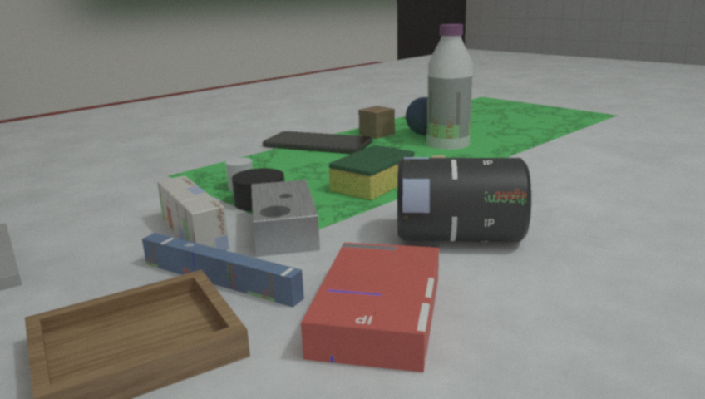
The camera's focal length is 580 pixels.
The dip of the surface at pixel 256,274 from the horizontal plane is 90°.
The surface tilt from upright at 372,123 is 0°.
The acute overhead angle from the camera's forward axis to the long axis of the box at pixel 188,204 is 32°.
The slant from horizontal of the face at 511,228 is 70°.
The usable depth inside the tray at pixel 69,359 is 12 mm.
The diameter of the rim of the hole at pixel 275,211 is 28 mm.
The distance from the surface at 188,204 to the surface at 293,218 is 95 mm.
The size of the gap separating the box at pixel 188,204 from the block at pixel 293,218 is 24 mm.
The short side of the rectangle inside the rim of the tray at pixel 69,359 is 78 mm.
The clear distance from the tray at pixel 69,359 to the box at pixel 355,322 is 34 mm.
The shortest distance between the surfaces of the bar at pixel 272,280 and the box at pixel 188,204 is 16 mm.
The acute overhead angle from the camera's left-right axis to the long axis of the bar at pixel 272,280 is 30°.
